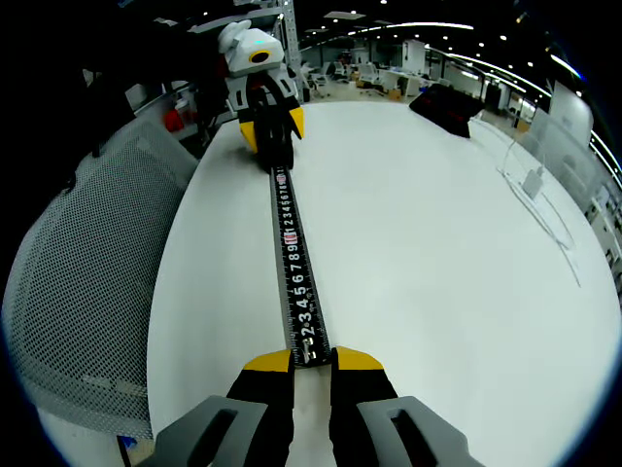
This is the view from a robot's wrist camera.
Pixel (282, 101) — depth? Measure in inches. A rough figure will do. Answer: 9 inches
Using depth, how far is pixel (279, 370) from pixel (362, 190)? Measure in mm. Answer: 200 millimeters
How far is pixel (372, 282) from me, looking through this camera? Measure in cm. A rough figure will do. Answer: 16 centimeters
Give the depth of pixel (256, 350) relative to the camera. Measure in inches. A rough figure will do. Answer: 5 inches
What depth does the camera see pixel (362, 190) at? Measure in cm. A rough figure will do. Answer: 22 centimeters
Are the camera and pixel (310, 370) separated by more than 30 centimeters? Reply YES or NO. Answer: NO
